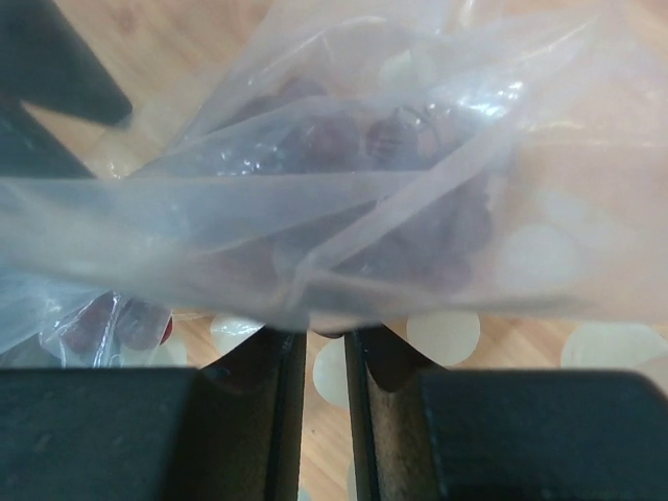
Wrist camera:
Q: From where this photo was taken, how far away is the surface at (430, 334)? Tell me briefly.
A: 17.4 cm.
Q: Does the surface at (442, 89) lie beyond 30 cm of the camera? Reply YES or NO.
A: NO
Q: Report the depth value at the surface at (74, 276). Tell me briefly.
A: Its depth is about 20.7 cm.
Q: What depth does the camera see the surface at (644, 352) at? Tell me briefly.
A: That's 15.8 cm.
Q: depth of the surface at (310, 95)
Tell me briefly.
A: Approximately 19.1 cm.
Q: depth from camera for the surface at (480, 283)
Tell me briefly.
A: That's 17.0 cm.
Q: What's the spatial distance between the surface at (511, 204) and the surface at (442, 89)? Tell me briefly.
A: Somewhere around 5.9 cm.
